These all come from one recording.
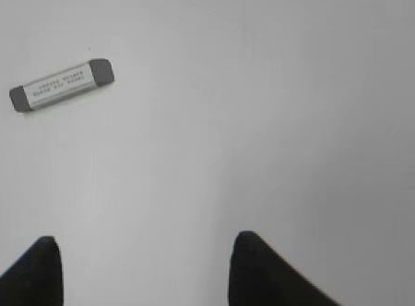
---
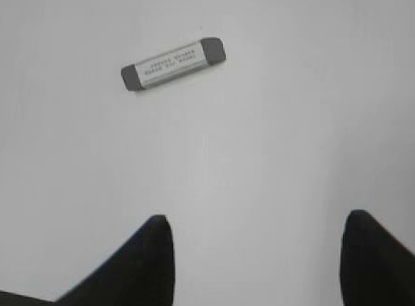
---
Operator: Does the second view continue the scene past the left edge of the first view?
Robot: yes
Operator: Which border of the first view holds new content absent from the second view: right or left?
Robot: right
